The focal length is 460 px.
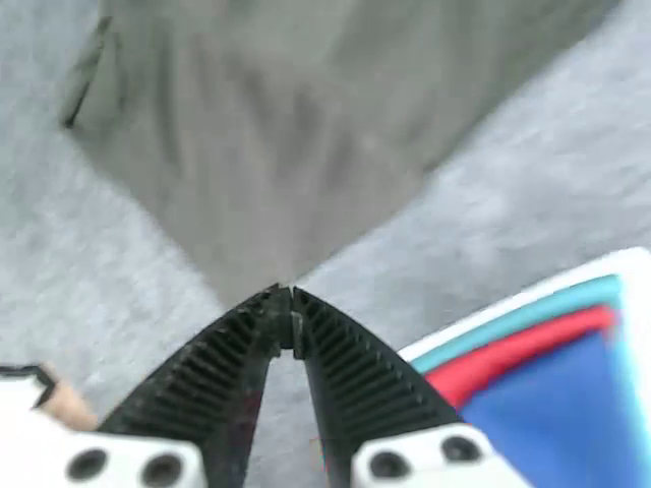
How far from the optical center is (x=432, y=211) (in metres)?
0.219

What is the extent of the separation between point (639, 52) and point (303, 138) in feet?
0.494

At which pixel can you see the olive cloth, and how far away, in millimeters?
(276, 153), 203 millimeters

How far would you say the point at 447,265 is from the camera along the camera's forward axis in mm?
229

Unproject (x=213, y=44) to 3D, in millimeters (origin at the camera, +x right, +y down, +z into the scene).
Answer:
(-43, -77, 185)

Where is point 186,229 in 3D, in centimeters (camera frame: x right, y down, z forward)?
(-6.1, -0.4, 21.2)

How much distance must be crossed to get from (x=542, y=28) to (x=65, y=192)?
0.705ft

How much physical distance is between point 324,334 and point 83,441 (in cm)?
5.7

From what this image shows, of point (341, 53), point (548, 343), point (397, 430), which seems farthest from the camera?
point (548, 343)

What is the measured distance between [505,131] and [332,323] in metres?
0.139

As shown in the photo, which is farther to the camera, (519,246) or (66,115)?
(519,246)

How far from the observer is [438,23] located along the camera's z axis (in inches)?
7.45

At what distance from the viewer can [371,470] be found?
0.073 metres

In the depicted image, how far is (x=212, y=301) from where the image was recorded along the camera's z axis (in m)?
0.227

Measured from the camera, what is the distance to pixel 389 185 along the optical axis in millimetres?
212

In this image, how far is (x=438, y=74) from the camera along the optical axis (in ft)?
0.645

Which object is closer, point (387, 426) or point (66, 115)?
point (387, 426)

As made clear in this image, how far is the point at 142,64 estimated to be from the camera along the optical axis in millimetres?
187
